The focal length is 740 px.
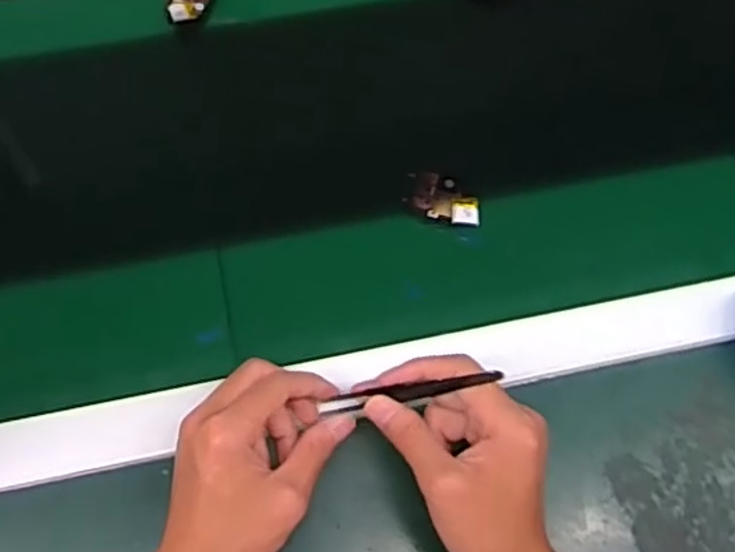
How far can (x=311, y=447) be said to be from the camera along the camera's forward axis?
0.444 m

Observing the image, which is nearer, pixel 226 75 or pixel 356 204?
pixel 226 75

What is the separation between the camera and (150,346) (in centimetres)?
50.8

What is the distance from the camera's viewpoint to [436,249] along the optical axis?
543 mm

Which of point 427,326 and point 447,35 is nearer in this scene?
point 427,326

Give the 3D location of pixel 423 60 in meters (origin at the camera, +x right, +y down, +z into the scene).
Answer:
(0.050, -0.197, 0.664)

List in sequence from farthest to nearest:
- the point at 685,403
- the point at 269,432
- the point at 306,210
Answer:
the point at 306,210, the point at 685,403, the point at 269,432

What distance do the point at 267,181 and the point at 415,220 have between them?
0.196m

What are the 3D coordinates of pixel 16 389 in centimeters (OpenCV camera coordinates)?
(-24.0, 7.7, 49.3)

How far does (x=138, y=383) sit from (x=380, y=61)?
35.6 centimetres

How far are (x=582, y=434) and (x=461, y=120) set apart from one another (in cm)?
31.6

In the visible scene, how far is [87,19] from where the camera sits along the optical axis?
0.590 meters

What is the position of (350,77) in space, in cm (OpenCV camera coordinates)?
(-1.6, -18.2, 66.4)

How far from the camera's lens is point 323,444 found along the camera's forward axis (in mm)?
446

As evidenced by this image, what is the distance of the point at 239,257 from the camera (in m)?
0.531

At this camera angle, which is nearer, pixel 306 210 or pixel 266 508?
pixel 266 508

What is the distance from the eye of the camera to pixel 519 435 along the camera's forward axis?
0.414m

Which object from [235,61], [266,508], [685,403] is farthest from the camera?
[235,61]

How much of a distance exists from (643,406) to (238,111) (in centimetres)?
40.0

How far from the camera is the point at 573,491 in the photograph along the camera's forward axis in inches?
19.61

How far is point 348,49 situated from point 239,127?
122mm

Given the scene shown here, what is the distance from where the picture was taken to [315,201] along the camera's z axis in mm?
705

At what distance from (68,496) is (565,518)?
12.04 inches
